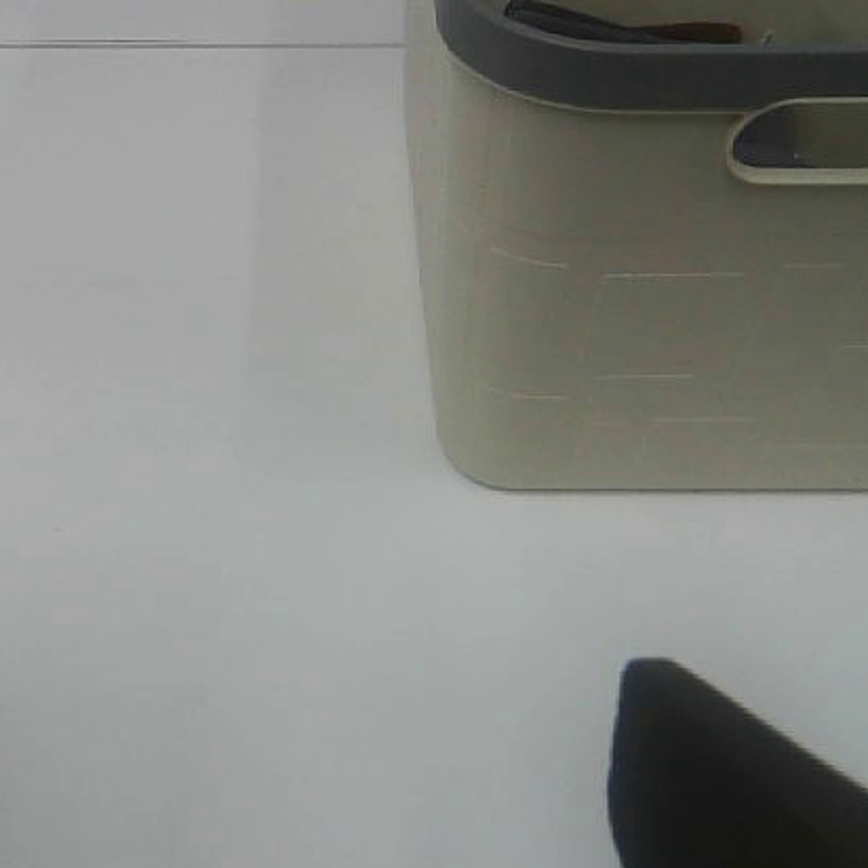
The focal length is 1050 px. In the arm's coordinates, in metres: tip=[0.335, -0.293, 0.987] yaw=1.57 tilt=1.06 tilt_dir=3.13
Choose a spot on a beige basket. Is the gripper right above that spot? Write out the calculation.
Beige basket: pixel (687, 317)
Going straight down, the gripper lands: below the picture
Offset right in the picture ≈ 0.145 m
Offset up in the picture ≈ 0.217 m
Picture right, in the arm's axes = (cos(yaw), sin(yaw)) = (cos(1.57), sin(1.57)) = (0.001, 1.000)
Picture up, in the arm's axes = (-sin(yaw), cos(yaw)) = (-1.000, 0.001)
Move = offset right × picture right + offset up × picture up = 0.145 × (0.001, 1.000) + 0.217 × (-1.000, 0.001) = (-0.217, 0.145) m
Goal = tip + move = (0.335, -0.293) + (-0.217, 0.145) = (0.118, -0.148) m
Length of the move = √((-0.217)² + 0.145²) = 0.261 m
Lined up (within 0.02 m)? 0.261 ≥ 0.02, so no
